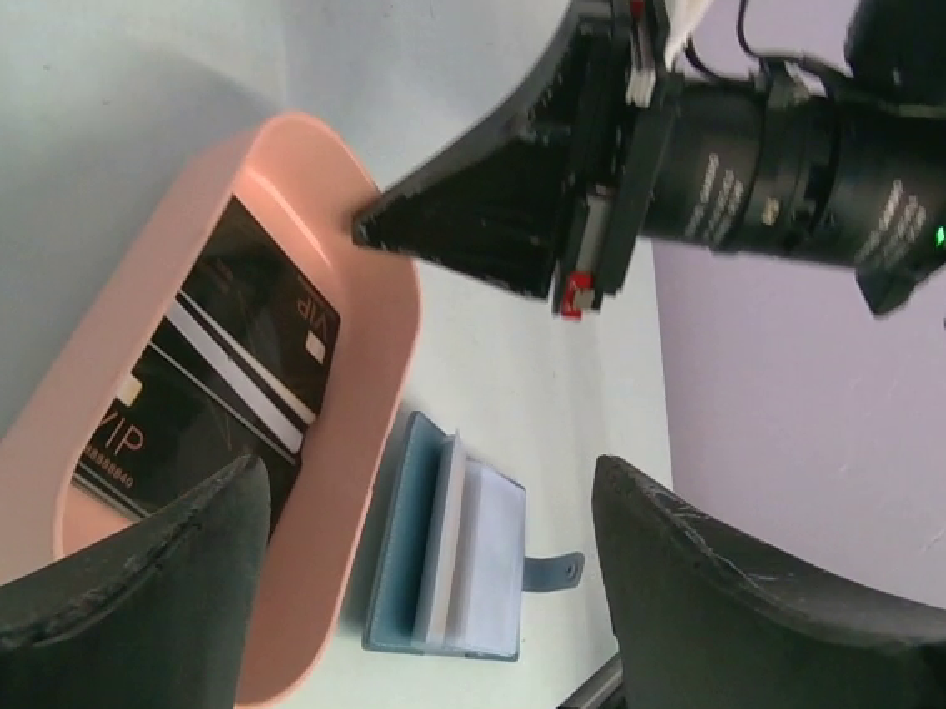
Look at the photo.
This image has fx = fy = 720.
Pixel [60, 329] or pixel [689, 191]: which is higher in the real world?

pixel [689, 191]

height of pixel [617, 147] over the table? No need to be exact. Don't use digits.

one hundred thirty-seven millimetres

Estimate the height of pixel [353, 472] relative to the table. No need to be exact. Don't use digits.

thirty-six millimetres

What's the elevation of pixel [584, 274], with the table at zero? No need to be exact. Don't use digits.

one hundred sixteen millimetres

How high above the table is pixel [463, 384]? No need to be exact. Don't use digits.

zero millimetres

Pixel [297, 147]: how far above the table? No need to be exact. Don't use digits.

thirty millimetres

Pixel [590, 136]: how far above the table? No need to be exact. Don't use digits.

one hundred twenty-nine millimetres

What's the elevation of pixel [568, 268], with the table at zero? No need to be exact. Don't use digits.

one hundred eleven millimetres

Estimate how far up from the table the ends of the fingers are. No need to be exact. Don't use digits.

one hundred eighteen millimetres

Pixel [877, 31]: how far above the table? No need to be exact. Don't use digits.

two hundred ten millimetres

